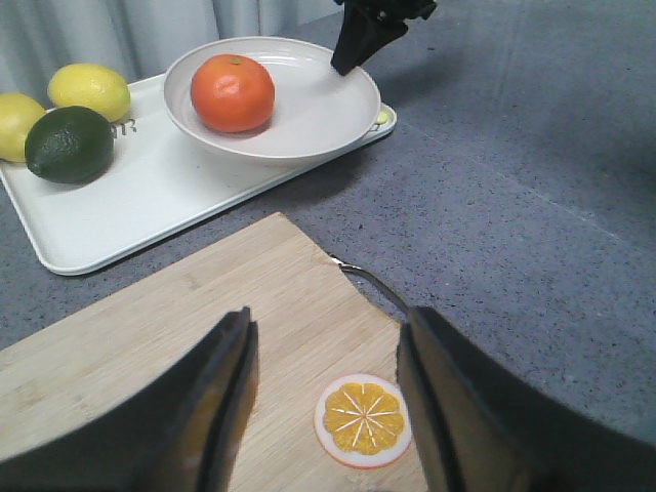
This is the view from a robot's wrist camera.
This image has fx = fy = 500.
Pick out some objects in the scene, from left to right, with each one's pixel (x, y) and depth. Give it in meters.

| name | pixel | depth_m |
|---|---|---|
| yellow lemon | [18, 112] | 0.479 |
| green avocado | [70, 145] | 0.449 |
| yellow lemon | [101, 89] | 0.519 |
| white tray | [158, 183] | 0.486 |
| orange fruit | [230, 92] | 0.432 |
| wooden cutting board | [316, 328] | 0.349 |
| orange slice | [362, 421] | 0.298 |

